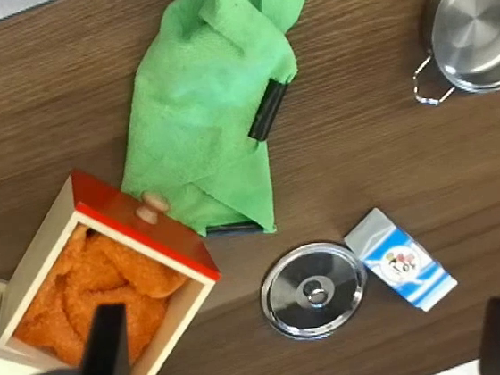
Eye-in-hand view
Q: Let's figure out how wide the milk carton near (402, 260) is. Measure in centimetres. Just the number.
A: 4.5
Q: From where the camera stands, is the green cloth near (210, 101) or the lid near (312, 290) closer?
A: green cloth
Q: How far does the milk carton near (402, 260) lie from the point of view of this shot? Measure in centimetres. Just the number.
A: 58.5
